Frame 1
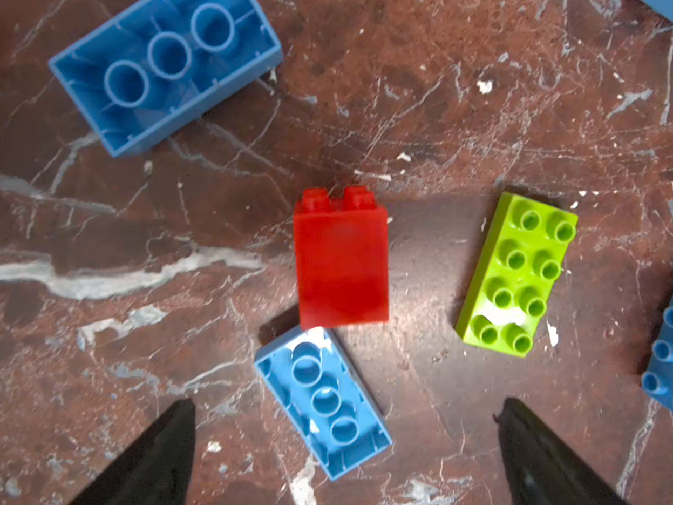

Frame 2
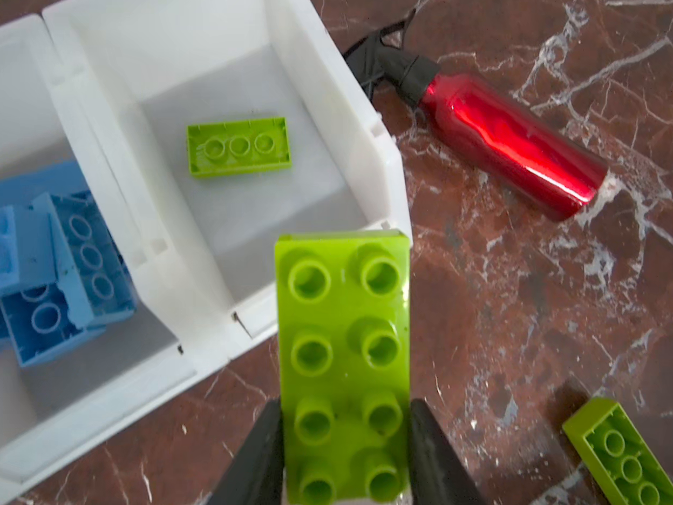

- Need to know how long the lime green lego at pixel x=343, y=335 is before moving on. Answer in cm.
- Around 5.9 centimetres long.
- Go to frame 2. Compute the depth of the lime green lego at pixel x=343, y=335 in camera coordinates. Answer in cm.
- Estimated at 8.4 centimetres.
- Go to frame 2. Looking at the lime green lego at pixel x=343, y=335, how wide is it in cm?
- Just about 3.0 centimetres.
